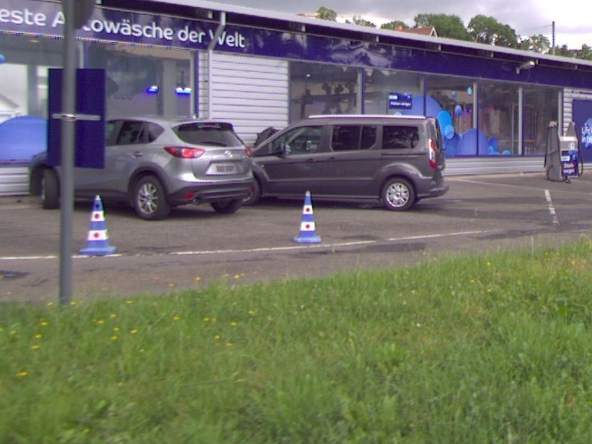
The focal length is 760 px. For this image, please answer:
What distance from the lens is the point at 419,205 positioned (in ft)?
49.3

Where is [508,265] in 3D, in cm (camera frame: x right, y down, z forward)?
(189, 38, 661)

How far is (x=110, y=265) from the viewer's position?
27.7 ft

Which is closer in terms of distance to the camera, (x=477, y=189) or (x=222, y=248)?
(x=222, y=248)

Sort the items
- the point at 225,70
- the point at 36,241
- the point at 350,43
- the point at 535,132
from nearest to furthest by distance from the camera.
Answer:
the point at 36,241
the point at 225,70
the point at 350,43
the point at 535,132

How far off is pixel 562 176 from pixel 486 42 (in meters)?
4.81

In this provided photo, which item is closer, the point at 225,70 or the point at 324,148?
the point at 324,148

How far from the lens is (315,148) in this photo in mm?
14876

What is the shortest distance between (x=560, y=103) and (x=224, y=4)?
586 inches

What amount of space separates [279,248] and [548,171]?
16.4 metres

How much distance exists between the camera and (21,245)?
32.6 feet

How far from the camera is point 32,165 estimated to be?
14.4 metres

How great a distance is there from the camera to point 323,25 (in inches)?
771

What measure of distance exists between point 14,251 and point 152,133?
3.94m

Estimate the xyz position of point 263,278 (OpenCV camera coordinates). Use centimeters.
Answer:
(-29, 52, 761)

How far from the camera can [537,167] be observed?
84.8 feet

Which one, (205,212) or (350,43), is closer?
(205,212)

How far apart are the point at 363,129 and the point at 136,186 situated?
426 centimetres

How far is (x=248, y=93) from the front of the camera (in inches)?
728

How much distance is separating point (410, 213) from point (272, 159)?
310 centimetres

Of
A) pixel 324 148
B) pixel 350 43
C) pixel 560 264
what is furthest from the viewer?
pixel 350 43

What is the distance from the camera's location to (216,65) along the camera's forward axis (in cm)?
1792

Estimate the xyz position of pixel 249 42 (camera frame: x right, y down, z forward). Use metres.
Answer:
(-1.07, -4.11, 18.34)
